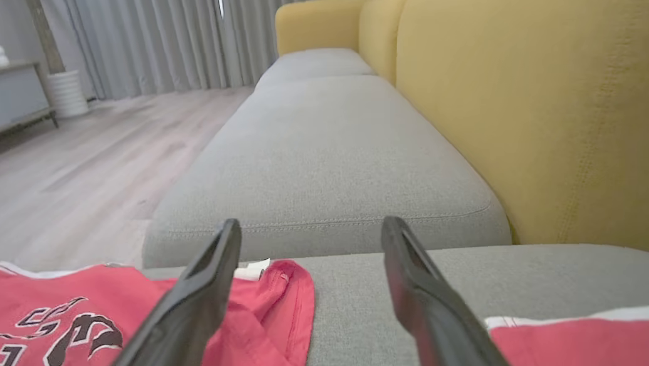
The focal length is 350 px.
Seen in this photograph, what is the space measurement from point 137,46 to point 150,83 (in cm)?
33.9

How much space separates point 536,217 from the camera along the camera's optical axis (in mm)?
499

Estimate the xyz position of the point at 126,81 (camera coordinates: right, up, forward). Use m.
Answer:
(-1.948, 0.996, 3.391)

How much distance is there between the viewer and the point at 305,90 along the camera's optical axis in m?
1.165

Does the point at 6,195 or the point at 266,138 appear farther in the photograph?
the point at 6,195

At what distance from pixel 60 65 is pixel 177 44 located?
99.7cm

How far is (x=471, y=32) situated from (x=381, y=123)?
24.0cm

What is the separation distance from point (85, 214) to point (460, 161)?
1.318 m

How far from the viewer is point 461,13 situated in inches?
29.73

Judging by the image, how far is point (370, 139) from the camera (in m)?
0.699

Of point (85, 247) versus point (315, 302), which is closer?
point (315, 302)

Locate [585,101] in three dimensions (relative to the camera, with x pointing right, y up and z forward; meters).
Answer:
(0.298, 0.093, 0.415)

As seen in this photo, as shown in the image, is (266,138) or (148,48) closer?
(266,138)

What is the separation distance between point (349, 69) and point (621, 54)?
1.290 meters

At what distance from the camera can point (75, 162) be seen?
180.9 centimetres

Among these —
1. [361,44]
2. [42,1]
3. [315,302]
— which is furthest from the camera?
[42,1]

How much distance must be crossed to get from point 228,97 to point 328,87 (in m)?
2.020

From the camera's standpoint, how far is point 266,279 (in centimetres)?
31.6

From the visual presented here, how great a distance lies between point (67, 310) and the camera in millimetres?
280

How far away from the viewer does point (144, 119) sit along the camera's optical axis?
8.257 feet

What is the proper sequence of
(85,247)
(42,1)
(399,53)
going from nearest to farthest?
(85,247) < (399,53) < (42,1)

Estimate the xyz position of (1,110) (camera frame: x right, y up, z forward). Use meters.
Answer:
(-1.999, 0.455, 2.048)

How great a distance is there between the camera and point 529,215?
51.0 cm
